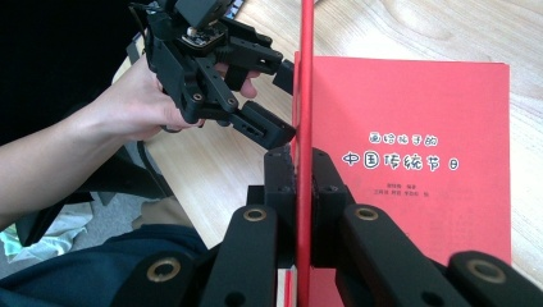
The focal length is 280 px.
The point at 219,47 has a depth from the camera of 215 mm.
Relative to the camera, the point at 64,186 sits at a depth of 305 mm.
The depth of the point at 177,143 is 403 mm.
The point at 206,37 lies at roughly 201 mm from the camera.
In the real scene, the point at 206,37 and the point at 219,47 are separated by 16 mm, point to point.
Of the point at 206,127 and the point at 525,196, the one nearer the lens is the point at 525,196.
